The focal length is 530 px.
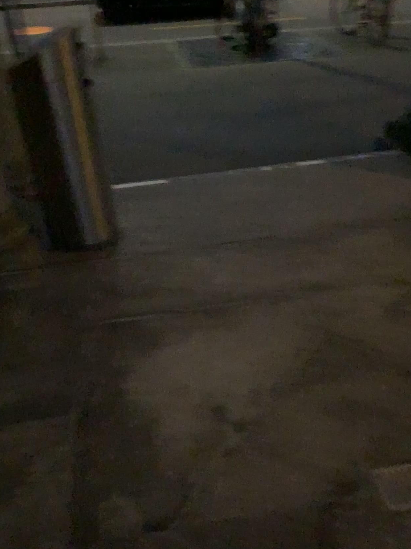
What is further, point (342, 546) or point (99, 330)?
point (99, 330)

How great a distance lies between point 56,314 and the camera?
2.32 m

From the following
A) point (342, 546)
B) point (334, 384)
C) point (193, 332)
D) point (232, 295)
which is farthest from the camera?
point (232, 295)

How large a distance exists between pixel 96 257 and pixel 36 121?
0.71 m

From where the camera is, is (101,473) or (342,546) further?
(101,473)

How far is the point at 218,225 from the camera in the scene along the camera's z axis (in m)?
2.91

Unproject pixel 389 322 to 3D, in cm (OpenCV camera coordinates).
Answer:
(75, 20, 214)

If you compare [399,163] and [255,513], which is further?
[399,163]

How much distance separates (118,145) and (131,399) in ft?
10.3

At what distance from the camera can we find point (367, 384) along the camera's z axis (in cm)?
187

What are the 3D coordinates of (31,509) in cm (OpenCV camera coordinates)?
(-51, 69, 154)

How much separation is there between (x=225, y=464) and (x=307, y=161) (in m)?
2.60

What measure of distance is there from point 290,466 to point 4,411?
101 centimetres

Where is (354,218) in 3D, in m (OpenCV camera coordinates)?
(0.82, -0.31, 2.89)

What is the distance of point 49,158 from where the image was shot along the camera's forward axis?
97.4 inches

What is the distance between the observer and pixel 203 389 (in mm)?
1905

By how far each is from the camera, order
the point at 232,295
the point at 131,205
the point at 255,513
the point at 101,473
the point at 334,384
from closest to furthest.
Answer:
1. the point at 255,513
2. the point at 101,473
3. the point at 334,384
4. the point at 232,295
5. the point at 131,205

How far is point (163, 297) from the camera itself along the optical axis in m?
2.38

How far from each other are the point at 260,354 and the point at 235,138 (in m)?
2.89

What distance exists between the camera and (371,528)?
1435 mm

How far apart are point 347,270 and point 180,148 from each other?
2.33 metres

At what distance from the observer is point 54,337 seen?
7.20 ft

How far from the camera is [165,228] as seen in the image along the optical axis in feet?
9.58
